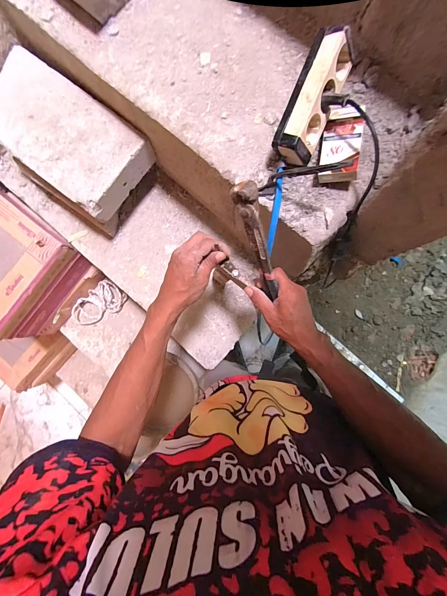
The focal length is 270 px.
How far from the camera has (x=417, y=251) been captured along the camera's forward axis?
60.00 inches

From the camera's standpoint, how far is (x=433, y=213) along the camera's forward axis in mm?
312

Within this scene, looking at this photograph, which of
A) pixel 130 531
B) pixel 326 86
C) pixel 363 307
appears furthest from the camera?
pixel 363 307

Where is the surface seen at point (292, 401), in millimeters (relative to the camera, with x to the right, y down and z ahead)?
(97, 146, 375)

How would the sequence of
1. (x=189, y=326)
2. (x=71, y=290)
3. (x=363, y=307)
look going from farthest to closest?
(x=363, y=307) → (x=71, y=290) → (x=189, y=326)

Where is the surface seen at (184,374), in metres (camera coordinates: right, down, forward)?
(-0.114, 0.224, 0.775)

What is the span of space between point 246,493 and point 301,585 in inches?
2.64

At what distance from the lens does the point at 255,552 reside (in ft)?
0.57

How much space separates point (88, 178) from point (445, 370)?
1.60 metres

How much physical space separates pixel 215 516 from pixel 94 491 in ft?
0.43

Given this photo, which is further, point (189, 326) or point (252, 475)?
point (189, 326)

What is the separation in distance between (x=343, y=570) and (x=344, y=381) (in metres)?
0.22

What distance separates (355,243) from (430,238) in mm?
124

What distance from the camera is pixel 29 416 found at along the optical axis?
53.20 inches

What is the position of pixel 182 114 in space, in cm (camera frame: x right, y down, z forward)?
(-6.9, -30.8, 44.7)

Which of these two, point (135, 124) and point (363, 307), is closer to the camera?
point (135, 124)

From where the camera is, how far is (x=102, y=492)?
10.14 inches

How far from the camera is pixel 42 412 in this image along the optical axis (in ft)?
4.46

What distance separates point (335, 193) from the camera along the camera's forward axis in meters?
0.41

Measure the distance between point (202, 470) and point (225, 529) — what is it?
5.7 centimetres

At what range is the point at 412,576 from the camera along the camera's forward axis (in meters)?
0.16

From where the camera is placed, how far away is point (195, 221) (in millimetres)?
672
